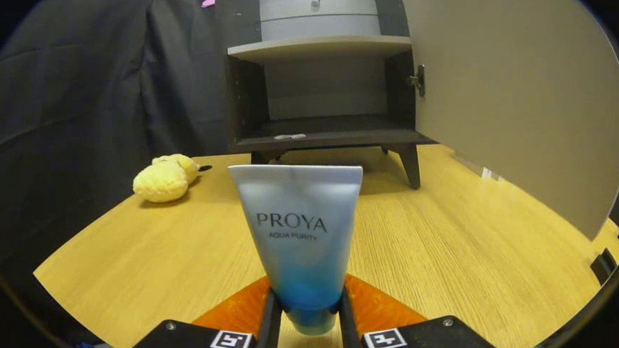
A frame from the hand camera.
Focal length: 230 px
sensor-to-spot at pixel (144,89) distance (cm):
78.6
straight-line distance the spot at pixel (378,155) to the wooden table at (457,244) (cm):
46.9
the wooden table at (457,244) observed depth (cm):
28.4
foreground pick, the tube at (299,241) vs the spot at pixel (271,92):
tube at (299,241)
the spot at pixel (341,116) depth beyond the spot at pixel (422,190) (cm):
14.0
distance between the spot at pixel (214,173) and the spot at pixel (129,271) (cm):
46.5
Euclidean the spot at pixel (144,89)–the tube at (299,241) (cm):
111.3
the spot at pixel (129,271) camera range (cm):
24.1
